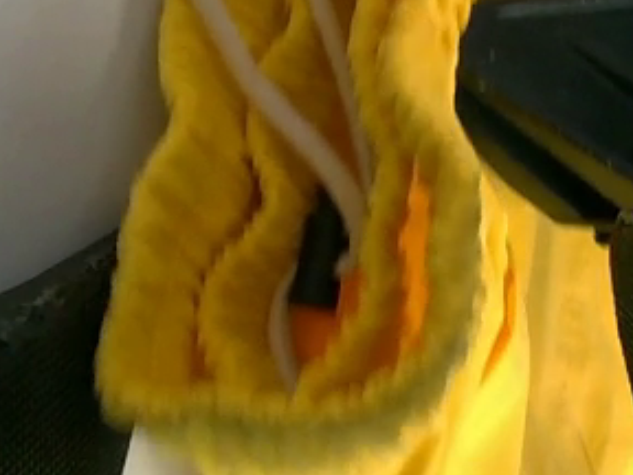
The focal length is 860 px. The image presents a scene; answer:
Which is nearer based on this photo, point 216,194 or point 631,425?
point 216,194

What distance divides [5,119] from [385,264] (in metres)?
0.057

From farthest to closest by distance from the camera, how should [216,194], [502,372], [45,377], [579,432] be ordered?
[579,432] → [502,372] → [216,194] → [45,377]

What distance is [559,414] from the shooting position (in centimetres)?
35.1

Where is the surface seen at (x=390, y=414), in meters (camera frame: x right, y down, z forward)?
(0.009, 0.022, 0.110)

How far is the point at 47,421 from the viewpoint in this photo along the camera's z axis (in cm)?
10.8

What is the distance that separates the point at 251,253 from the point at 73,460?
39 millimetres

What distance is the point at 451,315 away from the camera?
0.363ft

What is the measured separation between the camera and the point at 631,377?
0.450ft

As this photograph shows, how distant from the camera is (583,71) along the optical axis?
0.659 ft

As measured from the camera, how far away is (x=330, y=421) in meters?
0.112

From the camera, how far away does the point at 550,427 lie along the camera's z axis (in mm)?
332

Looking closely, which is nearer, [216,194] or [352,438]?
[352,438]

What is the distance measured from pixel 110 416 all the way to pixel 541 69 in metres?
0.127

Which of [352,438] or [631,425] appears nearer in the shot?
[352,438]

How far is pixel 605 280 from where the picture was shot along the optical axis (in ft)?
1.290

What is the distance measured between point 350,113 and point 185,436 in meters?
0.057

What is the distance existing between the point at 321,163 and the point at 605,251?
28.7cm

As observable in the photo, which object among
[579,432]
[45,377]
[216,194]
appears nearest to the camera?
[45,377]

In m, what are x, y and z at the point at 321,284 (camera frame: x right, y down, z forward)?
(0.001, 0.007, 0.137)

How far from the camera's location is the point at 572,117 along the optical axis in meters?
0.201

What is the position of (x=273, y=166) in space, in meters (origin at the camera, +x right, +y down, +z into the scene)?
(-0.007, -0.012, 0.141)

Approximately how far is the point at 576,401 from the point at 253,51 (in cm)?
27.6
